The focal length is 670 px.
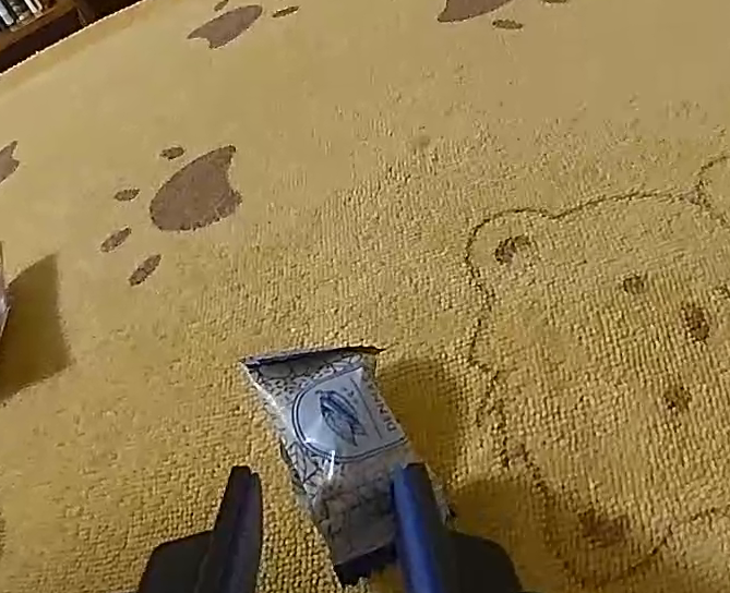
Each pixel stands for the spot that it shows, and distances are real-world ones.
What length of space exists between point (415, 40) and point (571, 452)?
0.18m

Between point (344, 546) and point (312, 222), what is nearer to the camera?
point (344, 546)

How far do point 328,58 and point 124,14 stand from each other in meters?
0.20

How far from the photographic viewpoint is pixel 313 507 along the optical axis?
4.85 inches

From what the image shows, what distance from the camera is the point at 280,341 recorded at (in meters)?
0.17

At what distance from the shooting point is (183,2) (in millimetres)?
373

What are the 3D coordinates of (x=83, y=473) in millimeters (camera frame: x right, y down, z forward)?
(-75, 47, 163)

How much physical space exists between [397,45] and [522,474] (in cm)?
18.2

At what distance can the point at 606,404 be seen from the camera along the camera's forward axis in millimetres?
130

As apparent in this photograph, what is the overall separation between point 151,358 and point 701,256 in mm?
147

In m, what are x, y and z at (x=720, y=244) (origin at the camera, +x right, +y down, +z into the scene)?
(0.085, -0.013, 0.144)

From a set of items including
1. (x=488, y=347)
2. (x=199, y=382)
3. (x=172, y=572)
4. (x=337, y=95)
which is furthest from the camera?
(x=337, y=95)

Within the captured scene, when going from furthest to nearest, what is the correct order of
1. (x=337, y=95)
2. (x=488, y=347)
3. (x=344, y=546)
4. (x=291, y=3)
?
(x=291, y=3) → (x=337, y=95) → (x=488, y=347) → (x=344, y=546)

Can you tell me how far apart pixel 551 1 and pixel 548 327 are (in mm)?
154

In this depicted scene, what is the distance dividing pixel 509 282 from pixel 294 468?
0.07m

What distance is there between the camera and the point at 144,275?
0.21 metres

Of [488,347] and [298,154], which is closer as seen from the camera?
[488,347]

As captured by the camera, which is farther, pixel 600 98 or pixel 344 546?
pixel 600 98

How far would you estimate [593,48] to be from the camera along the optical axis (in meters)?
0.21

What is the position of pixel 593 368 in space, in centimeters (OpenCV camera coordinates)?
(4.9, 1.5, 13.7)

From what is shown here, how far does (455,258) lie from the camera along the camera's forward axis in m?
0.17

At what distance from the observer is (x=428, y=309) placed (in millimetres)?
162

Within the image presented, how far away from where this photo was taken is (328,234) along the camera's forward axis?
19.1cm
